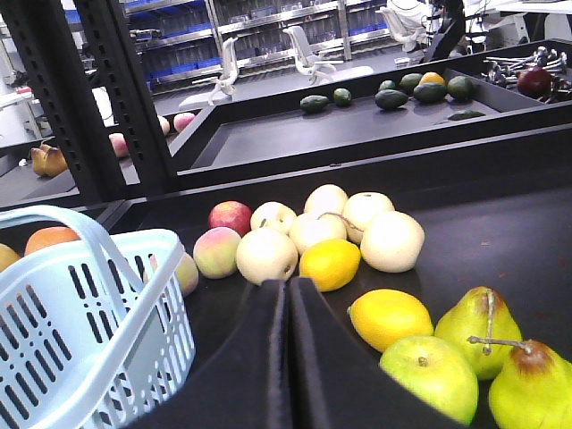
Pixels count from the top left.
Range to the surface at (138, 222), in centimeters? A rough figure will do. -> Somewhere near 85 centimeters.
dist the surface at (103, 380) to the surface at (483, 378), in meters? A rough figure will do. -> approx 0.32 meters
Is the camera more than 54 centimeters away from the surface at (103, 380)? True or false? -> false
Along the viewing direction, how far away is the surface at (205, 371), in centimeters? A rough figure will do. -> Roughly 7 centimeters.
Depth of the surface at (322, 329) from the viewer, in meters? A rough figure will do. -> Depth: 0.09 meters.
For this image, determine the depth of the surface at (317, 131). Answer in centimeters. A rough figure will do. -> It's roughly 128 centimeters from the lens.
